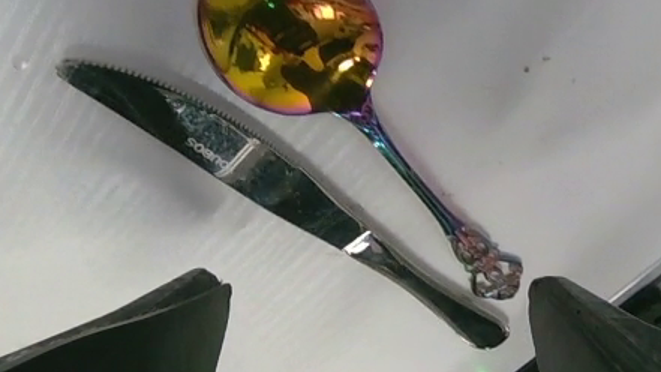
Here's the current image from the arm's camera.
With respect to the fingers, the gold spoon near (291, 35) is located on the left.
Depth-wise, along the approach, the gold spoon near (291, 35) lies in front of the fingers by 1.8 centimeters.
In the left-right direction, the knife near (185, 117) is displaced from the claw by 4.4 centimeters left.
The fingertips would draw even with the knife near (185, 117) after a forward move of 2.2 centimeters.
